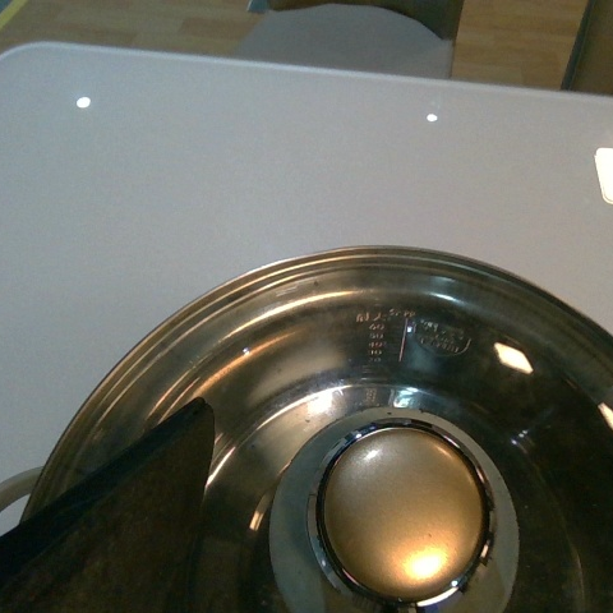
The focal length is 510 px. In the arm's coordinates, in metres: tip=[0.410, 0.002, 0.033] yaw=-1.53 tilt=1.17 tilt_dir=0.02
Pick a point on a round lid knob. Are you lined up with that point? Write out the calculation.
Round lid knob: pixel (402, 511)
Spot straight below the gripper: (410, 451)
Gap right in the picture ≈ -0.002 m
Gap up in the picture ≈ -0.013 m
Picture right, in the arm's axes = (cos(yaw), sin(yaw)) = (cos(-1.53), sin(-1.53)) = (0.041, -0.999)
Picture up, in the arm's axes = (-sin(yaw), cos(yaw)) = (0.999, 0.041)
Move = gap right × picture right + gap up × picture up = -0.002 × (0.041, -0.999) + (-0.013) × (0.999, 0.041) = (-0.013, 0.001) m
Target = tip + move = (0.410, 0.002) + (-0.013, 0.001) = (0.397, 0.003) m
Length of the move = √((-0.013)² + 0.001²) = 0.013 m
Lined up (within 0.02 m)? 0.013 < 0.02, so yes
